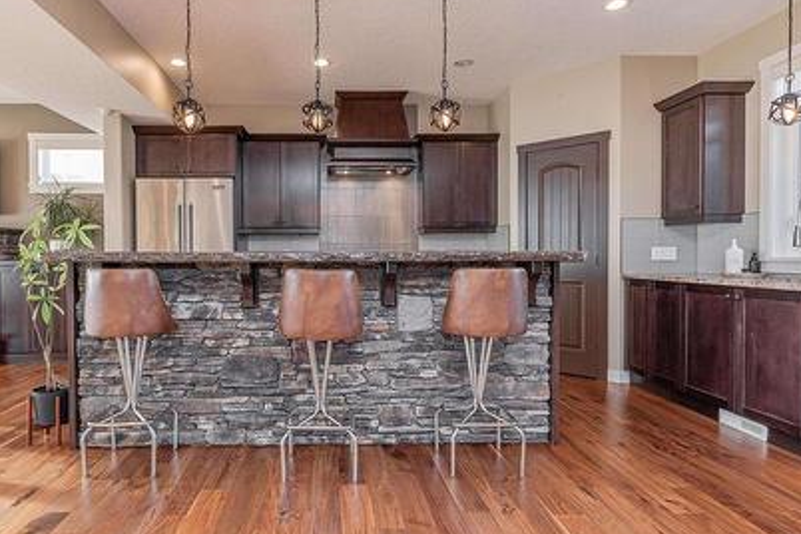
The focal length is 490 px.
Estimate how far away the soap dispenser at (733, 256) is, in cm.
374.0
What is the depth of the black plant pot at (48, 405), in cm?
287.3
